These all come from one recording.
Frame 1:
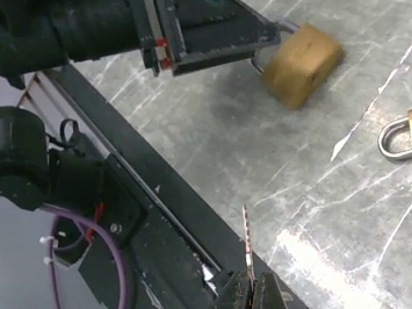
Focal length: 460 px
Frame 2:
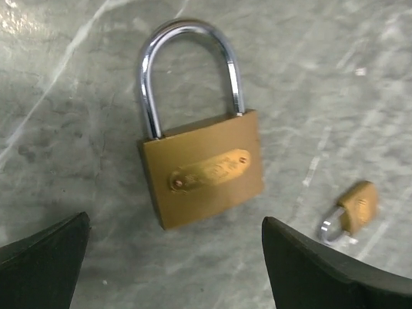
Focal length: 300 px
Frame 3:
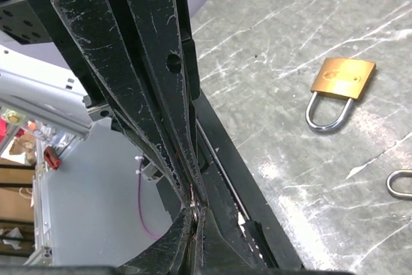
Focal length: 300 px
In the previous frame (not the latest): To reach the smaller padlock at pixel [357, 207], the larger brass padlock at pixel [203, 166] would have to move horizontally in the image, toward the right.
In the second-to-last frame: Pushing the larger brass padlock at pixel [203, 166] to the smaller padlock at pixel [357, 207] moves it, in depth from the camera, farther
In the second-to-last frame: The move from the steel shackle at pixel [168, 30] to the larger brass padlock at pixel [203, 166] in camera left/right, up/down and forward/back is 17 millimetres right, 65 millimetres down and 12 millimetres forward.
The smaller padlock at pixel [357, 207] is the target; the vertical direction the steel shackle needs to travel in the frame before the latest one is down.
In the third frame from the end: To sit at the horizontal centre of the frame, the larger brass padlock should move left.
